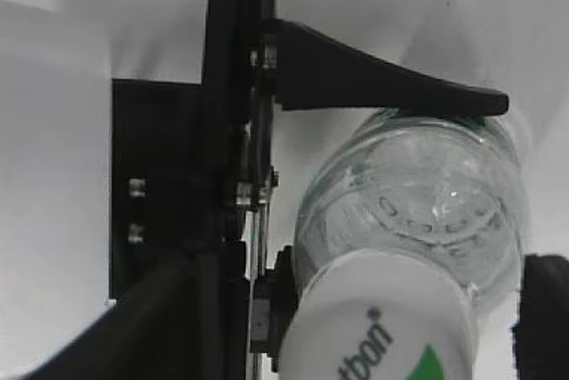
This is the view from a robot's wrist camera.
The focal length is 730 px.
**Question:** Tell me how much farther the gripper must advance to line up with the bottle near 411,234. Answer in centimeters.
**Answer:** around 4.1 centimeters

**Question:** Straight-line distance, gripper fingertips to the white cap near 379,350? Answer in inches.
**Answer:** around 0.4 inches

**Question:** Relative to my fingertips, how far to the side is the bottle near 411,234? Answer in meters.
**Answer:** 0.012 meters right

